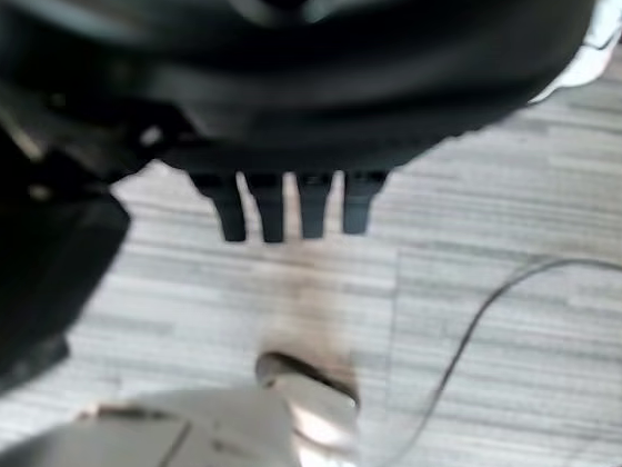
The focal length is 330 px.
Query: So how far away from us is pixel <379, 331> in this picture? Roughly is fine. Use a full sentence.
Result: Pixel <379, 331> lies at roughly 22 inches from the camera.
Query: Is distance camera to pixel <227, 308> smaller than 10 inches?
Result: No.
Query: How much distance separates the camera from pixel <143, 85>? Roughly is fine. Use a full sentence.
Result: The estimated depth of pixel <143, 85> from the camera is 2 inches.
